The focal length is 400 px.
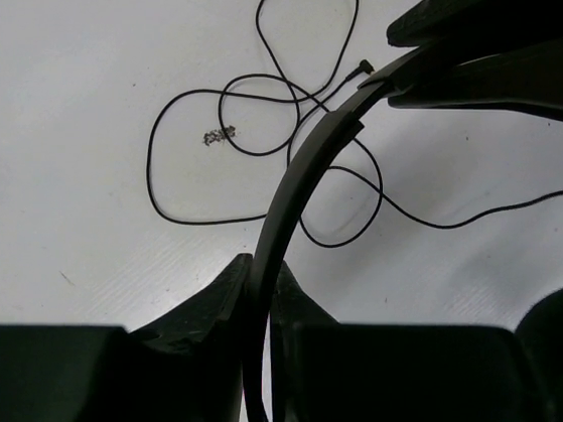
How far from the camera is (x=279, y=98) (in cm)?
34.1

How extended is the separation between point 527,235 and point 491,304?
65mm

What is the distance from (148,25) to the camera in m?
0.350

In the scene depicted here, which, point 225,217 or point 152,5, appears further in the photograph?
point 152,5

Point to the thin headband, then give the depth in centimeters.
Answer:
(299, 176), 9.1 centimeters

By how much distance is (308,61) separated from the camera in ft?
1.133

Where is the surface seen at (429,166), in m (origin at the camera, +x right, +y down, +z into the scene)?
(0.124, -0.037, 0.334)

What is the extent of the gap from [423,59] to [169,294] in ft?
0.916

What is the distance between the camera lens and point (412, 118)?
33.9 centimetres

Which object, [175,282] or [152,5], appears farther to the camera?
[152,5]

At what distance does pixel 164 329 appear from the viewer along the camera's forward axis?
7.8 centimetres

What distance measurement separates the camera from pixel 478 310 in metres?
0.319

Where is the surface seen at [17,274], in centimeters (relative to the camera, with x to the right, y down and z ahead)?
(-22.1, 5.3, 32.3)

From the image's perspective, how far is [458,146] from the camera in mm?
336

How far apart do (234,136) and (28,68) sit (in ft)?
0.634

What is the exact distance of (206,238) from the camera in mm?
326

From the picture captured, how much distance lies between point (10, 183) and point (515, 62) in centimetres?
37.7

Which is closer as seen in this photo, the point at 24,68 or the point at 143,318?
the point at 143,318
